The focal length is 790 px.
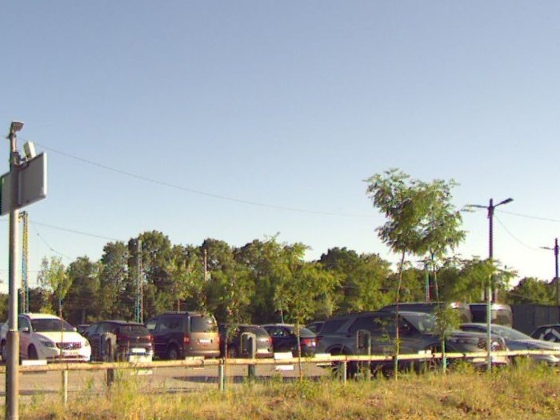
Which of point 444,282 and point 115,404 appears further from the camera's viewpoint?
point 444,282

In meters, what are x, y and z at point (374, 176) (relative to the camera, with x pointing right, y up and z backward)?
(1.70, 0.58, -15.90)

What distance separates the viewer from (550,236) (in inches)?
2614

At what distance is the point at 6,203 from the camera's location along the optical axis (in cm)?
911

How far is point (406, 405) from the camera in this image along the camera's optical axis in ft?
41.9

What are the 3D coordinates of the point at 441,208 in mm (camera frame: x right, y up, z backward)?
(3048, -12, -16693)

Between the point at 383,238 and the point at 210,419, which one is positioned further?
the point at 383,238

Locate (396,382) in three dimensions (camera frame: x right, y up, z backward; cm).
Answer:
(196, -286, -1409)

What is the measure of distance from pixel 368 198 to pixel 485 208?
34571 mm

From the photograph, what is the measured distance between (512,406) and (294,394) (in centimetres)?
418

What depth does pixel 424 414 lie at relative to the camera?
41.1ft

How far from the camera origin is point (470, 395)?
14.4m

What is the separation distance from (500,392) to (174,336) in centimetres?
1490

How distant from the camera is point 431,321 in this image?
56.6 ft

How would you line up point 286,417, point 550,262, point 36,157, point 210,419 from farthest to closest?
1. point 550,262
2. point 286,417
3. point 210,419
4. point 36,157

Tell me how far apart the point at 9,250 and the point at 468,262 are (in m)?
9.52

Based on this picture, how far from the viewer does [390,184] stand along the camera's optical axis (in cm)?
1601

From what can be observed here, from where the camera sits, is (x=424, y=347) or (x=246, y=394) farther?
(x=424, y=347)

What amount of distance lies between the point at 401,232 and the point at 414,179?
1.41m

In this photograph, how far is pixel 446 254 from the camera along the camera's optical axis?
16.2 metres

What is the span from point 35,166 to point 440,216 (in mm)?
9890

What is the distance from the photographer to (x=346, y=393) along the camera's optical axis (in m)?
12.8

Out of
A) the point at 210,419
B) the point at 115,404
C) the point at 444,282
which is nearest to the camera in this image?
the point at 115,404
